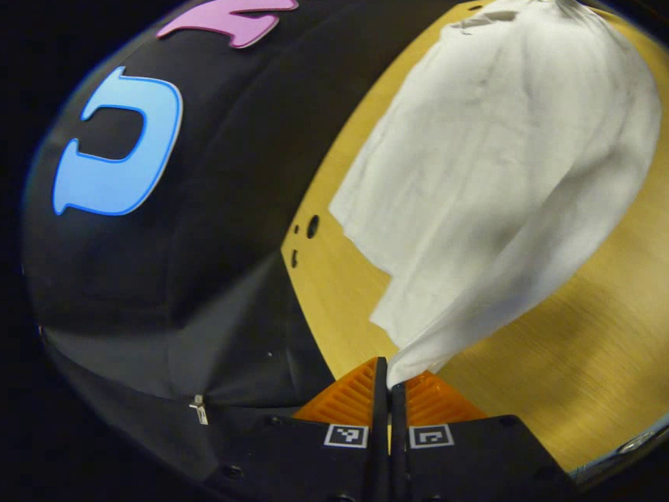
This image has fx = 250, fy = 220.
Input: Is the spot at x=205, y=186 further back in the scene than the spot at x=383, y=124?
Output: yes
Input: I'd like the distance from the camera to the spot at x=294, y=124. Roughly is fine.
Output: 48 cm
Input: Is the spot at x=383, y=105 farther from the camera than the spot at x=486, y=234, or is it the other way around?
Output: the spot at x=383, y=105
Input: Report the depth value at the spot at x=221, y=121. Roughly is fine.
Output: 39 cm
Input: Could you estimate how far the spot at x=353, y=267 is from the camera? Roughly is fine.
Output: 36 cm
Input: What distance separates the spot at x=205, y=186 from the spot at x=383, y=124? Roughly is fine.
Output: 38 cm
